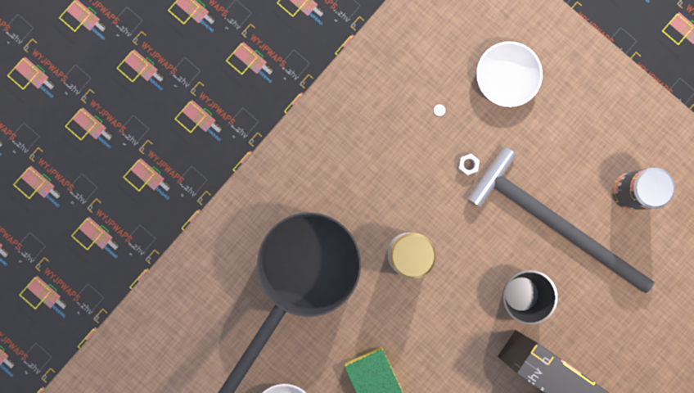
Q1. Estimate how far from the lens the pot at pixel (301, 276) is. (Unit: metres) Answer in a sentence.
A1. The z-distance from the camera to the pot at pixel (301, 276) is 1.50m.

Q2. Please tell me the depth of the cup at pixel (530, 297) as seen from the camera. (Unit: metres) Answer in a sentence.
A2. Judging by eye, the cup at pixel (530, 297) is 1.50m from the camera.

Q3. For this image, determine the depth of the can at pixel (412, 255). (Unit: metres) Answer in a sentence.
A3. Seen from the camera, the can at pixel (412, 255) lies at a depth of 1.39m.

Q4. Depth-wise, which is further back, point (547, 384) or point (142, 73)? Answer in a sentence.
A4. When point (547, 384) and point (142, 73) are compared by camera distance, the farther is point (142, 73).

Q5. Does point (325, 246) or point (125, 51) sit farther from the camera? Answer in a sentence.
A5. Checking point (325, 246) against point (125, 51), the farther from the camera turns out to be point (125, 51).

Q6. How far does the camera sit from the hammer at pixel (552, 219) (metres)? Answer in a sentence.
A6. The estimated depth of the hammer at pixel (552, 219) from the camera is 1.48m.

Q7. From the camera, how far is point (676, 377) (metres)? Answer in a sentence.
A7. From the lens, point (676, 377) is about 1.50m away.

